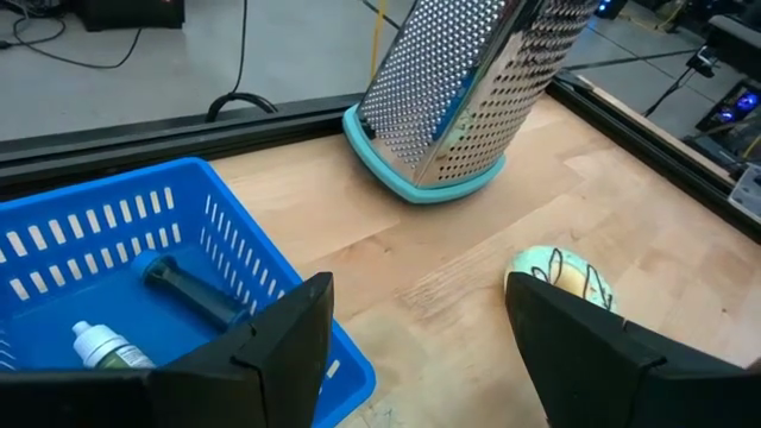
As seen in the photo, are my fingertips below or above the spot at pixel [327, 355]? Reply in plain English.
The fingertips appear above the spot at pixel [327, 355] in the photo.
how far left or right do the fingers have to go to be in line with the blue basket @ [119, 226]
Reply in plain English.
Laterally, the blue basket @ [119, 226] lies away from the gripper tips by 5.8 inches to the left.
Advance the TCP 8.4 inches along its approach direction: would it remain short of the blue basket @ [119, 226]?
no
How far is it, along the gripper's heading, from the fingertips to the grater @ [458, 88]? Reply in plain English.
The forward distance from the fingertips along the tool axis to the grater @ [458, 88] is 6.5 inches.
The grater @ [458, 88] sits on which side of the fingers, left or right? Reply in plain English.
The lateral correction needed for the grater @ [458, 88] is to the right.
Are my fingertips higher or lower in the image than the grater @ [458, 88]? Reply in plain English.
In the image, the fingertips appear lower than the grater @ [458, 88].
